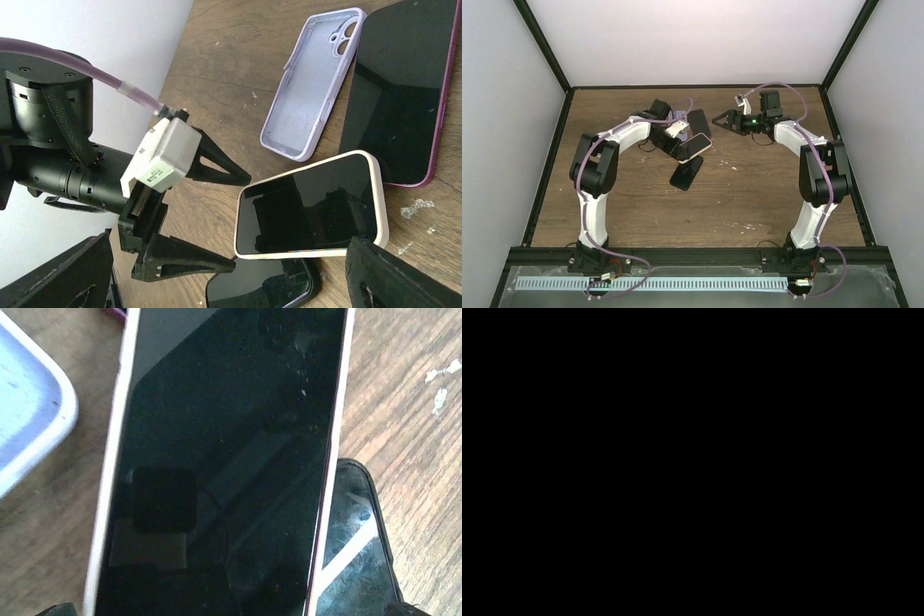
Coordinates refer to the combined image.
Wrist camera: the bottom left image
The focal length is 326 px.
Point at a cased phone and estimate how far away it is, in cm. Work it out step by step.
Location: (224, 470)
Opposite edges: (102, 474), (330, 502)
Size in pixels = sqrt((330 - 102)**2 + (502 - 474)**2) = 230 px
Physical size ~ 7.5 cm
Distance = focal length * physical size / size in pixels = 326 * 7.5 / 230 = 10.6 cm
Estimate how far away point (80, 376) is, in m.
0.110
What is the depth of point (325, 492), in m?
0.112
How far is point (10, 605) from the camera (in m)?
0.106
